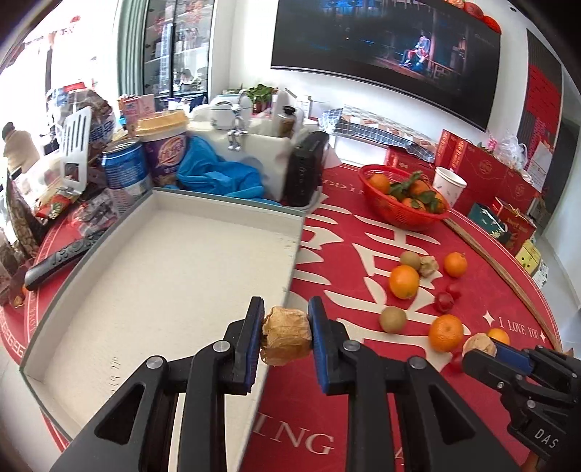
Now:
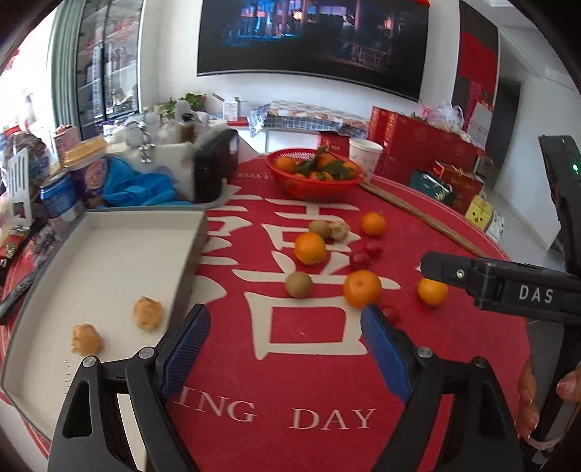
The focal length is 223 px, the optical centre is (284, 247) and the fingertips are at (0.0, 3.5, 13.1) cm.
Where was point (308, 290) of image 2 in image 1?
[401, 327]
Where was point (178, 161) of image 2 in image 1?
[273, 156]
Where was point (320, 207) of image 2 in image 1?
[407, 235]
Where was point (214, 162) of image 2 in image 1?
[312, 165]
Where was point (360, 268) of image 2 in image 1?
[445, 311]
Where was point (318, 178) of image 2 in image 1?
[412, 206]
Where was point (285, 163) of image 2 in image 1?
[381, 182]
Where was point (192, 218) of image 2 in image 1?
[289, 222]
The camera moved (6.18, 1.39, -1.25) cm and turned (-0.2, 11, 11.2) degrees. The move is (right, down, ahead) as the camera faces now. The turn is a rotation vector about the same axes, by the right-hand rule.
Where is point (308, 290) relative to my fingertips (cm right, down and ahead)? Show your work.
Same point in image 1: (401, 327)
Lens distortion: too large to triangulate
Depth by eye ≈ 20.5 cm
Right of the camera = (x - centre x) · depth / focal length = (308 - 284) · 20.5 / 223 = 2.2 cm
Down from the camera = (y - centre y) · depth / focal length = (290 - 247) · 20.5 / 223 = 4.0 cm
From the fingertips = (right, down, depth) - fingertips = (2.2, 4.0, 20.5) - (0.0, 3.5, 13.1) = (2.2, 0.5, 7.4) cm
Between the fingers? no
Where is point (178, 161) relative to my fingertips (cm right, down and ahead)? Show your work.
Same point in image 1: (273, 156)
Lens distortion: too large to triangulate
Depth by eye ≈ 27.8 cm
Right of the camera ≈ -15.3 cm
Down from the camera ≈ -12.5 cm
From the fingertips = (right, down, depth) - fingertips = (-15.3, -12.5, 27.8) - (0.0, 3.5, 13.1) = (-15.3, -16.0, 14.7) cm
Between the fingers? no
